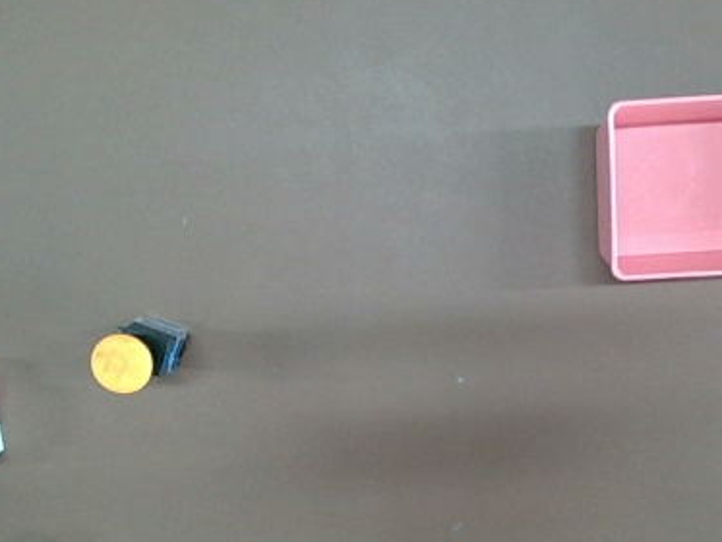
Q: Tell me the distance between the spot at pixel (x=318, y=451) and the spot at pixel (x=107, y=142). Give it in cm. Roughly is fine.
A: 27 centimetres
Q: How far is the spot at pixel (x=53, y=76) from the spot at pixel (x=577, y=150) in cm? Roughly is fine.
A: 37 centimetres
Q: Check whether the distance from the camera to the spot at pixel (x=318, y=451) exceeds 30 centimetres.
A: yes
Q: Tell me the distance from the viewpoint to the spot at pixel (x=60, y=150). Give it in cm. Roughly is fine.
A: 56 centimetres
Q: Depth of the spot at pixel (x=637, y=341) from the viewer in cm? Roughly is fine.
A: 53 centimetres
